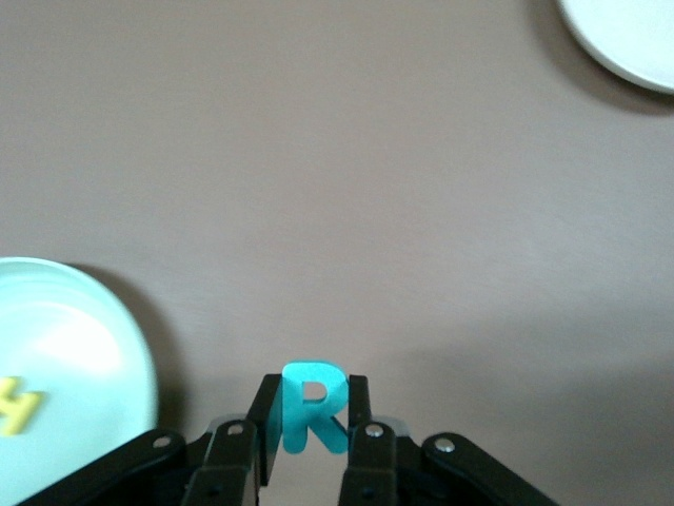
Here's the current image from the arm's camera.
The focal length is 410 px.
pixel (233, 193)/pixel (241, 441) farther from lens:
pixel (233, 193)
camera depth of pixel (86, 141) (m):
0.314
measured distance pixel (241, 441) to pixel (580, 297) (m):
0.264
depth to pixel (32, 278) (m):
0.287
estimated depth of pixel (355, 285) (m):
0.293
distance from pixel (233, 193) to pixel (86, 141) (m):
0.124
